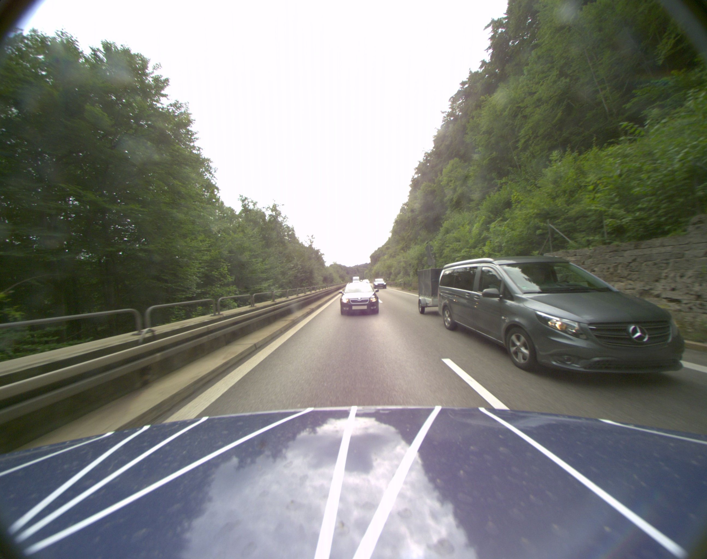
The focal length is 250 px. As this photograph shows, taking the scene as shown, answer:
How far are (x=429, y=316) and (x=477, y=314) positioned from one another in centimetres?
339

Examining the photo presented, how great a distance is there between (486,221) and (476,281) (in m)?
12.2

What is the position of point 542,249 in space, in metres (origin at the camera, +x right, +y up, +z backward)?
(8.30, 1.44, -10.96)

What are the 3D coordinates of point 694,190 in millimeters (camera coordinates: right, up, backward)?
(8458, 2271, -6178)

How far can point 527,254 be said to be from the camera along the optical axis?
467 inches

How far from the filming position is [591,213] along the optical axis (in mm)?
7738

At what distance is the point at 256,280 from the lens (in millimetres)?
23618

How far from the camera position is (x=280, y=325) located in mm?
9158

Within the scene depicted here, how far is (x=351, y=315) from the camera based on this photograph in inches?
455

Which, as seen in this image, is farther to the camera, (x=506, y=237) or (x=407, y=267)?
(x=407, y=267)

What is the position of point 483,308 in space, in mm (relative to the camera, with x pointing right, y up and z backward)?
(2838, -584, -5465)

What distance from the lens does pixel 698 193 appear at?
5926 mm

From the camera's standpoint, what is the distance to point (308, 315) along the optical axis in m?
12.0

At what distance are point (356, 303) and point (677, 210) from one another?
34.7 feet

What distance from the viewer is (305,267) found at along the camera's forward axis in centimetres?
4511

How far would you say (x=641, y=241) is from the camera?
730 centimetres

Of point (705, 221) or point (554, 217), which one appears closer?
point (705, 221)

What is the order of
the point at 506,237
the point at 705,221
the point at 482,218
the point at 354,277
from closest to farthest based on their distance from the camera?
the point at 705,221 → the point at 506,237 → the point at 482,218 → the point at 354,277

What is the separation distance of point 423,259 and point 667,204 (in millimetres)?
22693

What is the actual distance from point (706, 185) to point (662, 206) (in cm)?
85

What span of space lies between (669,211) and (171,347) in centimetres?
1149

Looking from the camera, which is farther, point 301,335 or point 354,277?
point 354,277

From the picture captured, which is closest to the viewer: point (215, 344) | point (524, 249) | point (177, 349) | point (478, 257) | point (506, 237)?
point (177, 349)
